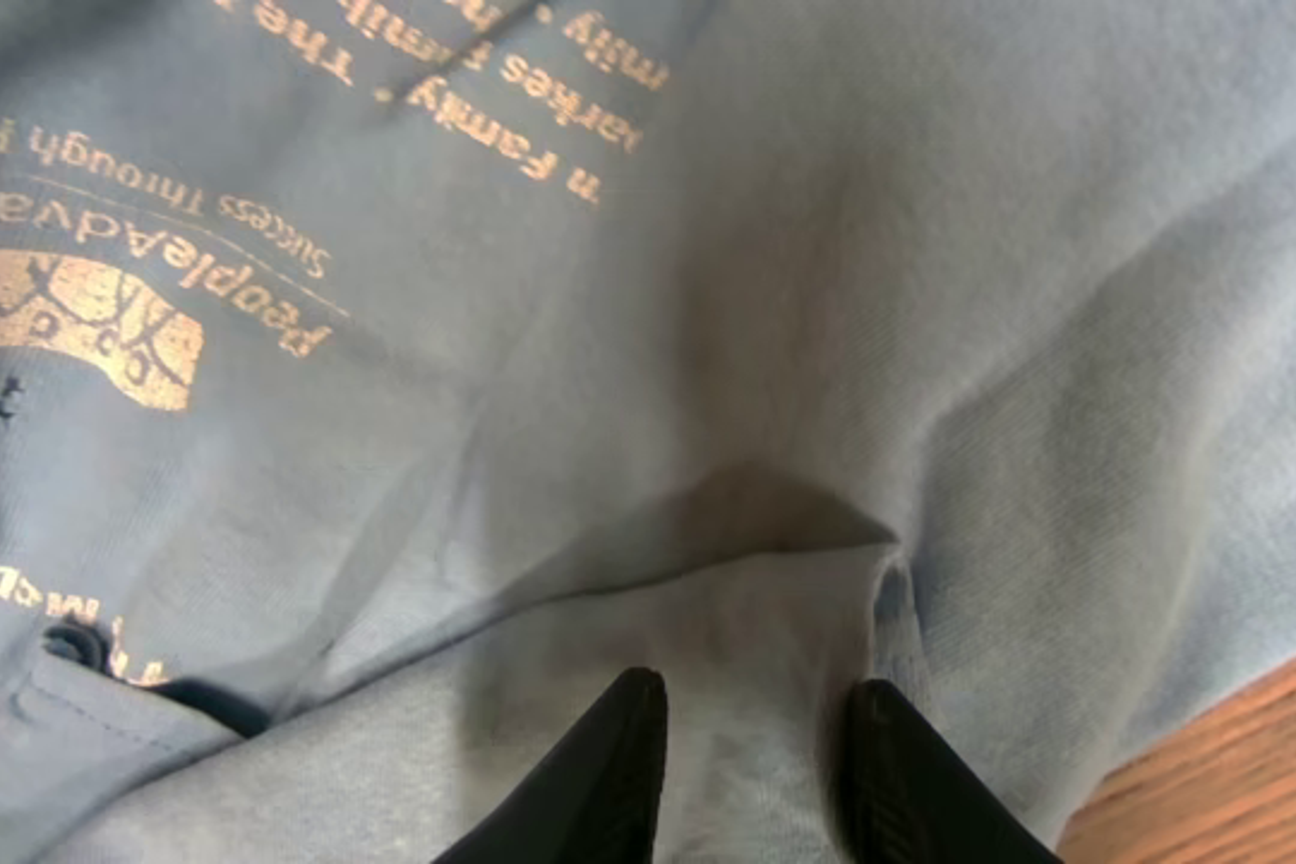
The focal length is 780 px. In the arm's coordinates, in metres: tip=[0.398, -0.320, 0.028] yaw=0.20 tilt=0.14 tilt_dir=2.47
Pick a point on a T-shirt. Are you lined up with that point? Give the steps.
T-shirt: pixel (776, 349)
Where the gripper would land: (759, 672)
Error right in the picture ≈ 0.001 m
Error up in the picture ≈ 0.039 m
Picture right, in the arm's axes = (cos(yaw), sin(yaw)) = (cos(0.20), sin(0.20)) = (0.980, 0.199)
Picture up, in the arm's axes = (-sin(yaw), cos(yaw)) = (-0.199, 0.980)
Move = error right × picture right + error up × picture up = 0.001 × (0.980, 0.199) + 0.039 × (-0.199, 0.980) = (-0.007, 0.038) m
Target = tip + move = (0.398, -0.320) + (-0.007, 0.038) = (0.391, -0.282) m
Distance to move = √((-0.007)² + 0.038²) = 0.039 m
Lined up (within 0.02 m)? 0.039 ≥ 0.02, so no
